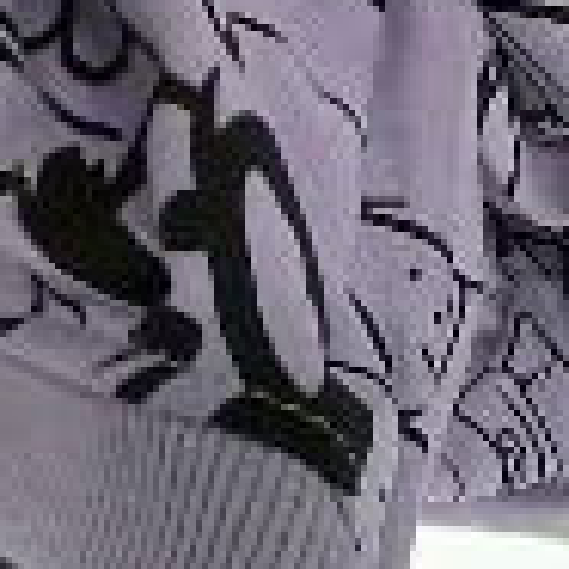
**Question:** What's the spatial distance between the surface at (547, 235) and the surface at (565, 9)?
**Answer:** Around 8.4 cm.

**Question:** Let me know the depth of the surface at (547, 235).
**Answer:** Around 34.9 cm.

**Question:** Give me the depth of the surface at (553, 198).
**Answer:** Around 32.6 cm.

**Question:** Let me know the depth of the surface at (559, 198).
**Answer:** Around 32.6 cm.

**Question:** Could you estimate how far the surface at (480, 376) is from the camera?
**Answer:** Around 36.5 cm.

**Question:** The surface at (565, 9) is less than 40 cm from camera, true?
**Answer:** Yep.

